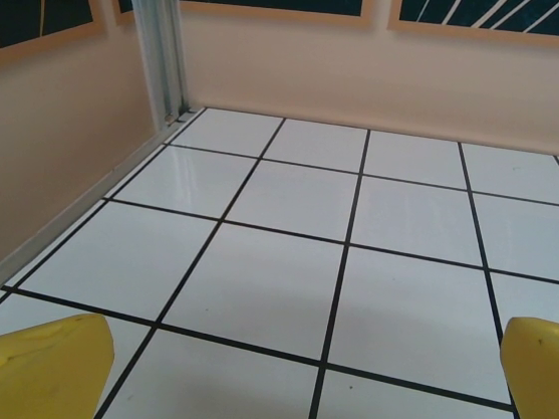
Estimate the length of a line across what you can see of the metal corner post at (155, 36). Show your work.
Real span ≈ 4.9 cm
Edges: (140, 39), (180, 33)
Span in pixels = sqrt((180 - 140)^2 + (39 - 33)^2) = 40 px
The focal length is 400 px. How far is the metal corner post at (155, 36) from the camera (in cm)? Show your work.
Distance = focal length * real span / span in pixels = 400 * 4.9 / 40 = 49.0 cm
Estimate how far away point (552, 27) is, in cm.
39.6
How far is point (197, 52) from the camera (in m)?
0.493
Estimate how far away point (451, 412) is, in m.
0.197
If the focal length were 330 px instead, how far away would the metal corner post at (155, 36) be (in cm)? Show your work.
Distance = focal length * real span / span in pixels = 330 * 4.9 / 40 = 40.4 cm
